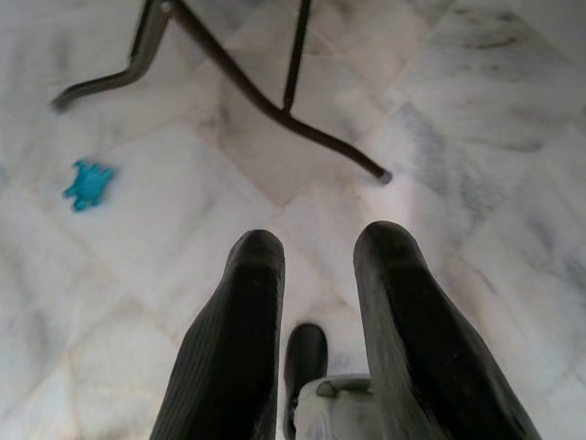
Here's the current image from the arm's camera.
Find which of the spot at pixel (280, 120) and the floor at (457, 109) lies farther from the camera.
floor at (457, 109)

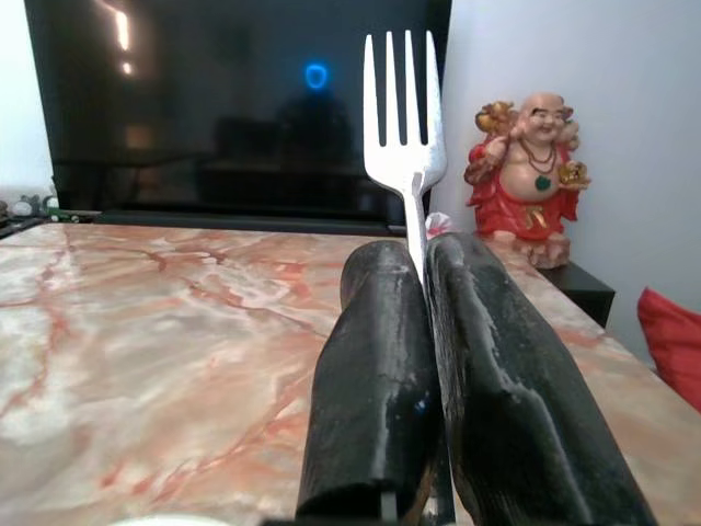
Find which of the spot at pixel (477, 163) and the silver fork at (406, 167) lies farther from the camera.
spot at pixel (477, 163)

